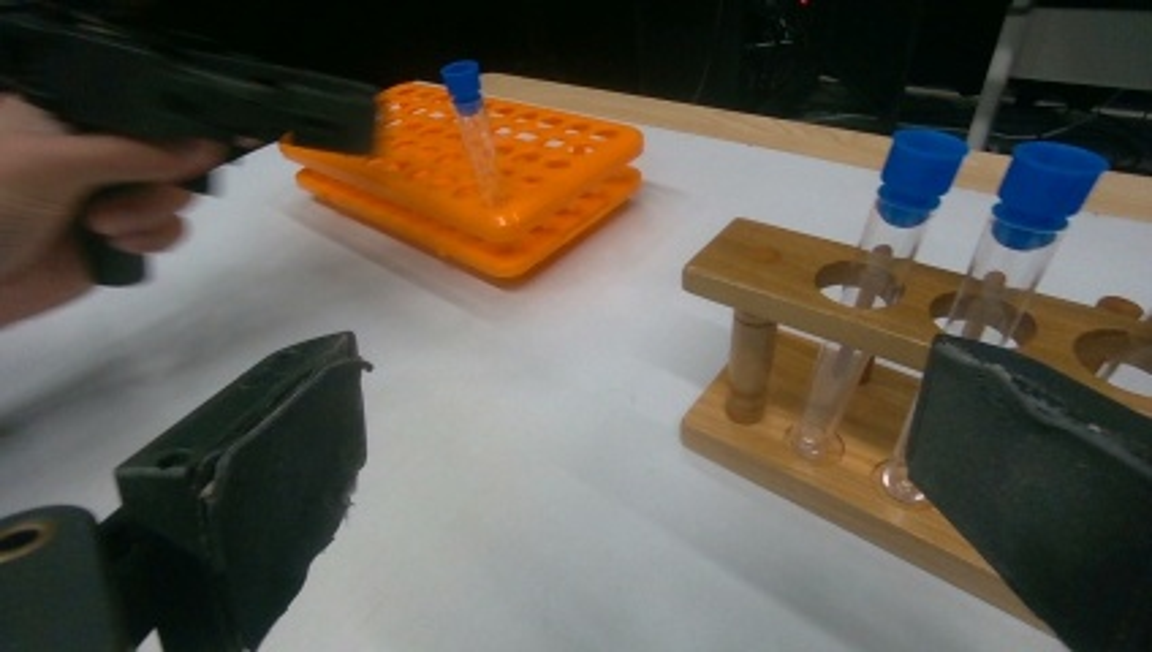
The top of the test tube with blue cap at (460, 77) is 115 mm above the table.
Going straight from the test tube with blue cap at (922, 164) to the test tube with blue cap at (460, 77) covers 191 mm.
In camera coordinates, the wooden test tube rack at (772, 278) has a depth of 167 mm.
